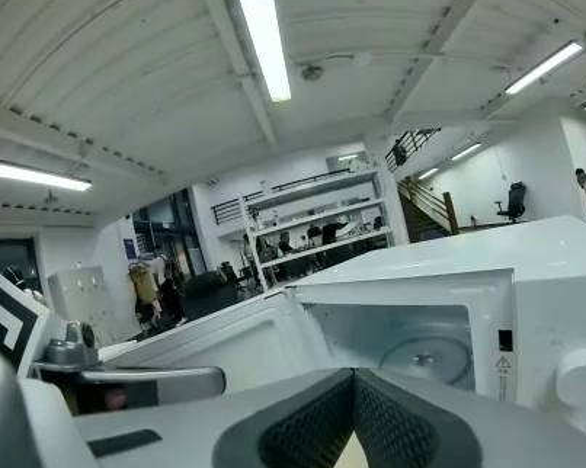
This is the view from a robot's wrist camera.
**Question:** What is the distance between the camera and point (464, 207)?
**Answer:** Approximately 4.35 m.

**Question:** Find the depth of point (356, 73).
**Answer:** The camera is 2.31 m from point (356, 73).

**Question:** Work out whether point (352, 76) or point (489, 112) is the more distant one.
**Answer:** Point (489, 112) is further away.

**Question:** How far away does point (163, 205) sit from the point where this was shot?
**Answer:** I'd say 5.26 m.

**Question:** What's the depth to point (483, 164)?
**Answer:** Roughly 3.85 m from the viewpoint.

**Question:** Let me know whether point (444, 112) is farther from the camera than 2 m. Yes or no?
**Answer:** Yes

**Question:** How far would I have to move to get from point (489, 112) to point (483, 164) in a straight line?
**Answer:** 1.40 m or so.

